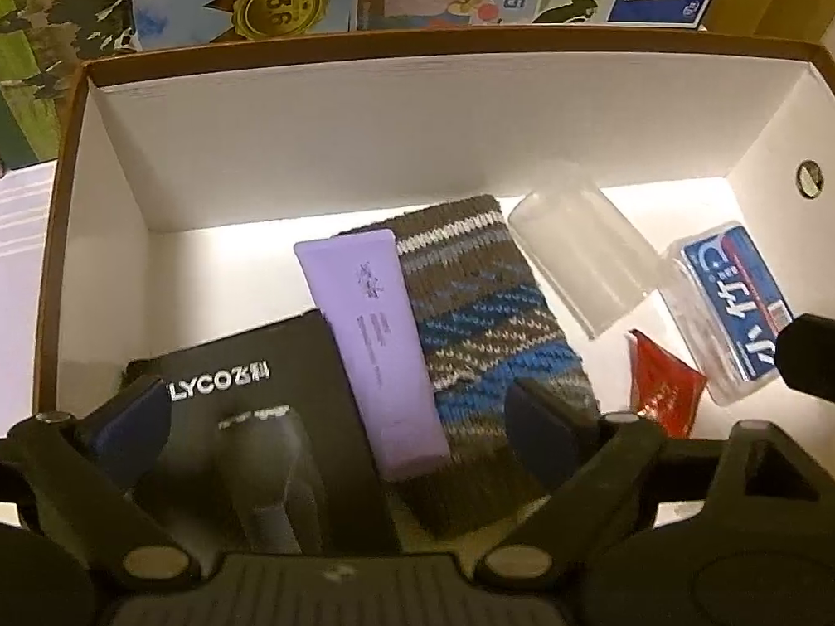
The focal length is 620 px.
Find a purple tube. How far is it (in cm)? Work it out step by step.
Position in the image: (371, 338)
Edges: (343, 363), (419, 336)
Size in the image = √((419 − 343)² + (363 − 336)²) = 81 px
Real size ≈ 3.2 cm
Distance = focal length × real size / size in the image = 620 × 3.2 / 81 = 24.5 cm
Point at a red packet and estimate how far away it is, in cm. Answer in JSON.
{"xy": [663, 383], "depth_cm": 24.3}
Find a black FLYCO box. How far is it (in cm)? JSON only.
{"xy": [264, 367], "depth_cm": 22.1}
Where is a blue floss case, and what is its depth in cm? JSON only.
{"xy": [735, 307], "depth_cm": 25.1}
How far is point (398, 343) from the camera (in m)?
0.236
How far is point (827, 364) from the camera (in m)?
0.107
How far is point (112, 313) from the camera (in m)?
0.214
